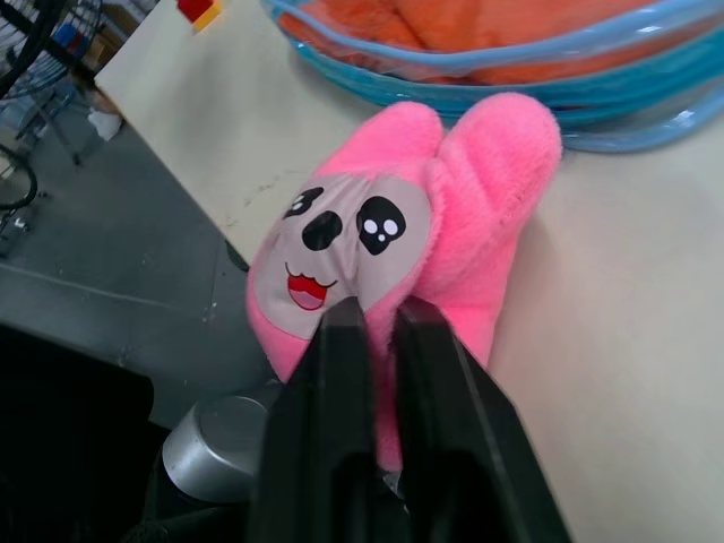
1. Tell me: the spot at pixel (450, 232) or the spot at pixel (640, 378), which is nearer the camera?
The spot at pixel (450, 232).
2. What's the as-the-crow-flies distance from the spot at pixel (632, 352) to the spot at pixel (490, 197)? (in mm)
72 mm.
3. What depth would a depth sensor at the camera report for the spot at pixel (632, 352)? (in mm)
128 mm.
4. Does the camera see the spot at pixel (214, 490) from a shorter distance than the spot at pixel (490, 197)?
No.
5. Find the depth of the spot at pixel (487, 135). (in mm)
99 mm.
